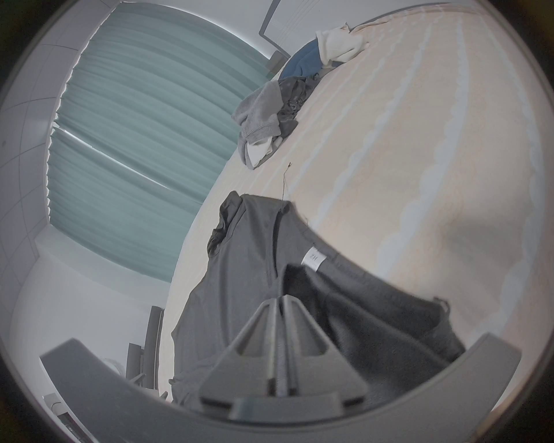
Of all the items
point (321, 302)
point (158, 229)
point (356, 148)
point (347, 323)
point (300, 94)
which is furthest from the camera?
point (158, 229)

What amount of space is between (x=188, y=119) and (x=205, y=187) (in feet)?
2.378

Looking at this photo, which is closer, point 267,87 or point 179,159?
point 267,87

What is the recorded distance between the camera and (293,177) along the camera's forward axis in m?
0.221

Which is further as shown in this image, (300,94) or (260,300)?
(300,94)

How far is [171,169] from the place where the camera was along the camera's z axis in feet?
4.272

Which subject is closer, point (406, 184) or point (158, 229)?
point (406, 184)

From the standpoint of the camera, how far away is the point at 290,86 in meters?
0.315

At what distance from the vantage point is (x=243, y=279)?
0.200m

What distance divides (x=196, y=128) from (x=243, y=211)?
142.7 cm

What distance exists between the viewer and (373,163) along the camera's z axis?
0.117m

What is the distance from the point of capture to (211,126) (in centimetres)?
122.1

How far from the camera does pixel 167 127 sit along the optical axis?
107.9cm

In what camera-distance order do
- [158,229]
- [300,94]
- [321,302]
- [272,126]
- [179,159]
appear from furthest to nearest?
[158,229]
[179,159]
[300,94]
[272,126]
[321,302]

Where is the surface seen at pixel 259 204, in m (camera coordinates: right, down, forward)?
(-0.028, -0.028, 0.244)

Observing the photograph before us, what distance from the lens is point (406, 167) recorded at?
9.0 centimetres

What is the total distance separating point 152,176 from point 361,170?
6.079 ft

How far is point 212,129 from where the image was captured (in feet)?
4.072

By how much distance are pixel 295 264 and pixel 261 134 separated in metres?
0.282

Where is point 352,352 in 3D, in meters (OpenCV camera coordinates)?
(0.045, 0.077, 0.065)

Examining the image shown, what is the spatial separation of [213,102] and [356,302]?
5.545 ft

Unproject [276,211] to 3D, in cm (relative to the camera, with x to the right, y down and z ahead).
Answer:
(0.0, -1.3, 20.1)

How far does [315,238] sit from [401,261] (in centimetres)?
7.6
